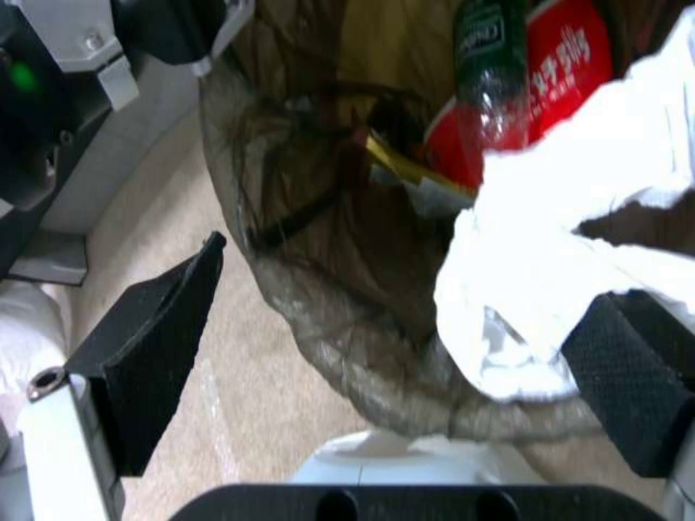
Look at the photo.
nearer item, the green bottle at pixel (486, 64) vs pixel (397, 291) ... Pixel (397, 291).
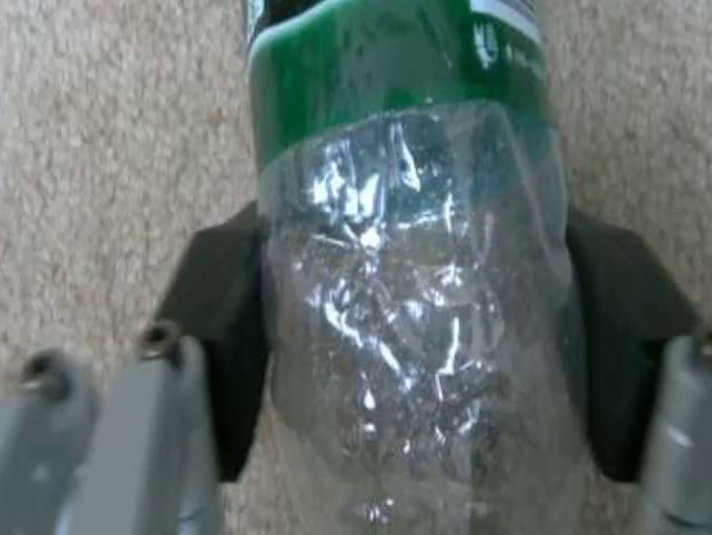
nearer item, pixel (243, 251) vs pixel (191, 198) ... Pixel (243, 251).
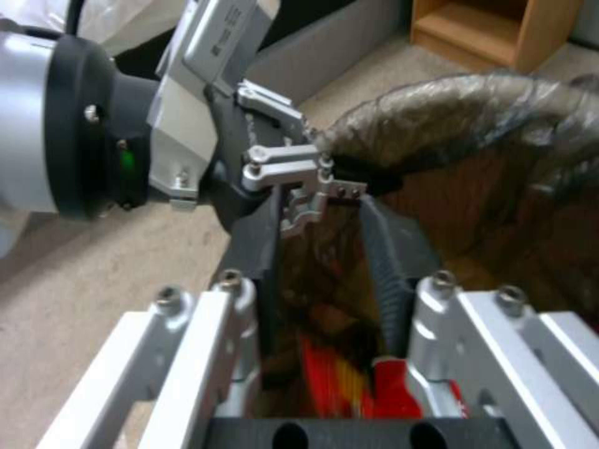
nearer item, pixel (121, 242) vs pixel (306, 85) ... Pixel (121, 242).
